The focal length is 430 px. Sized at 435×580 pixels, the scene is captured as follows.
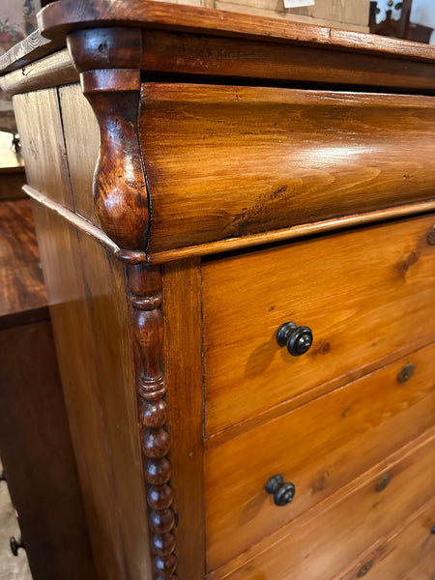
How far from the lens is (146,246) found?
1.20 ft

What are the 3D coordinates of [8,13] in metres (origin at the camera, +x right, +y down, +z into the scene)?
(-0.55, -0.73, 1.14)

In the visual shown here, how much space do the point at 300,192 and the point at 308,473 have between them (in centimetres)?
45

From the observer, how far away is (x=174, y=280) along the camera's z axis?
41 cm

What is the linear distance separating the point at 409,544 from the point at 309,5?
1130 millimetres

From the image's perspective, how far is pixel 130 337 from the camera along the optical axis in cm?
43

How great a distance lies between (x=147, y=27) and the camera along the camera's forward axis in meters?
0.30

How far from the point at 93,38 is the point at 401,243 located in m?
0.48

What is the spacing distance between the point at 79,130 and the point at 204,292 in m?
0.21

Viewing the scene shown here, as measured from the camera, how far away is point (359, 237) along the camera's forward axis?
0.55 m

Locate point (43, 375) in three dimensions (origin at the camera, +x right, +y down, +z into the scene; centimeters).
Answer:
(-36, 17, 89)

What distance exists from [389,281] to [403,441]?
1.25 ft

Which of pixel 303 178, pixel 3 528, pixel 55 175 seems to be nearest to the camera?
pixel 303 178

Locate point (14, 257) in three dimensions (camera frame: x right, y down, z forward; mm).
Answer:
(-492, -79, 1057)

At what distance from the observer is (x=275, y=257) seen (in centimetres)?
48

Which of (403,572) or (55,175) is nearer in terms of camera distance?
(55,175)

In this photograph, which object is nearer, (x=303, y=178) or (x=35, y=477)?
(x=303, y=178)

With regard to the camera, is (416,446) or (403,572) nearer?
(416,446)

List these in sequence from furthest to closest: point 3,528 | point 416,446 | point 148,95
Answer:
point 3,528
point 416,446
point 148,95

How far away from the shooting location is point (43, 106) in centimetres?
56

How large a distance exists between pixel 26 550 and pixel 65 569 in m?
0.10

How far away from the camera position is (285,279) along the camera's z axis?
50cm

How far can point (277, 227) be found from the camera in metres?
0.45
